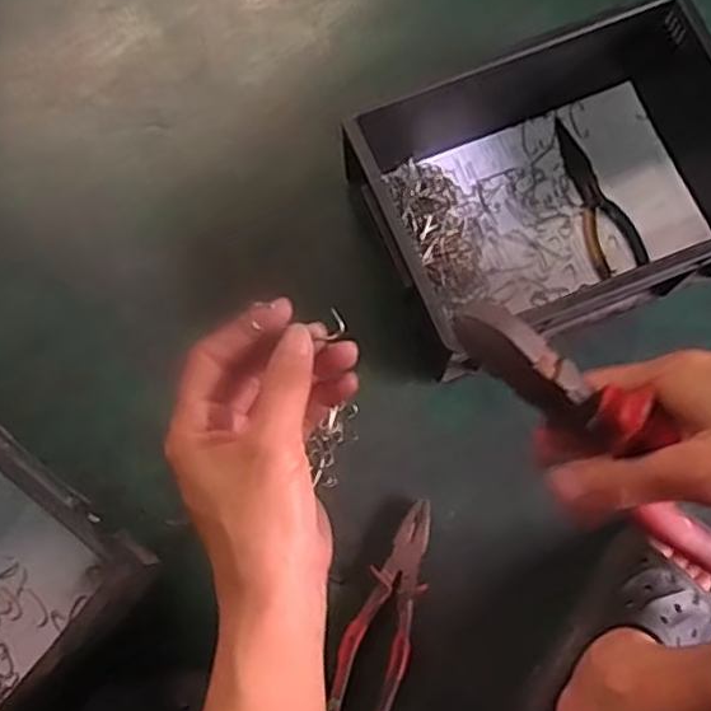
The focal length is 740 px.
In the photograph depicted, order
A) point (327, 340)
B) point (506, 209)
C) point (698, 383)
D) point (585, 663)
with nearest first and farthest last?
1. point (698, 383)
2. point (327, 340)
3. point (585, 663)
4. point (506, 209)

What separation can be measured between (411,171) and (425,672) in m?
0.482

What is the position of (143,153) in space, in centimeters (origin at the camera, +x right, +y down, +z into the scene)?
(-22.5, -21.0, 79.8)

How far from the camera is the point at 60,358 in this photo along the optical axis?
2.362 ft

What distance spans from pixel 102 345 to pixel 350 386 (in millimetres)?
476

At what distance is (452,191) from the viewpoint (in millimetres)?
764

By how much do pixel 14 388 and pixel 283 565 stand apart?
1.679ft

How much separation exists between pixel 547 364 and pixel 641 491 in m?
0.056

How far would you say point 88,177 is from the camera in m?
0.786

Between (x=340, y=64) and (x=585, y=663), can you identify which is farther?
(x=340, y=64)

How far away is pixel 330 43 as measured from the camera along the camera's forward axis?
0.803 meters

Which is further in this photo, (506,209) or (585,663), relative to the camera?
(506,209)

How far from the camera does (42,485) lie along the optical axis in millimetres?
561

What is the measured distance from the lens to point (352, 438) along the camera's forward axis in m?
0.691

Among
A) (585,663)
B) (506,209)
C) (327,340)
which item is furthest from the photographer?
(506,209)

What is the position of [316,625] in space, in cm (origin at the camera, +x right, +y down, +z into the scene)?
(-1.6, 11.1, 29.3)

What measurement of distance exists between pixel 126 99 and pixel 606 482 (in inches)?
27.91

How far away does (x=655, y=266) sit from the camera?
0.645 metres

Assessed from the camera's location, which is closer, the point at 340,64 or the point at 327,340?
the point at 327,340

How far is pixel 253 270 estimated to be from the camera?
0.768m

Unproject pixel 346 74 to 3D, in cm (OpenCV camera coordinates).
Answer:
(-1.0, -28.7, 79.3)

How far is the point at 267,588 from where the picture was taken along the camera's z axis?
0.911ft
